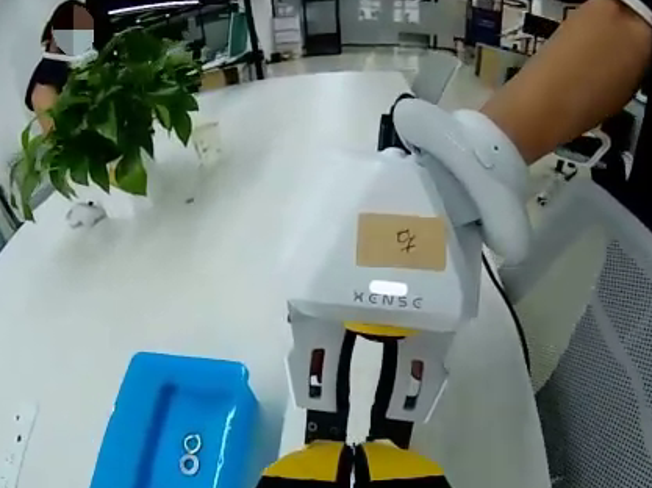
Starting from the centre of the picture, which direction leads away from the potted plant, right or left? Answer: right
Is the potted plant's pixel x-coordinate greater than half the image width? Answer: no
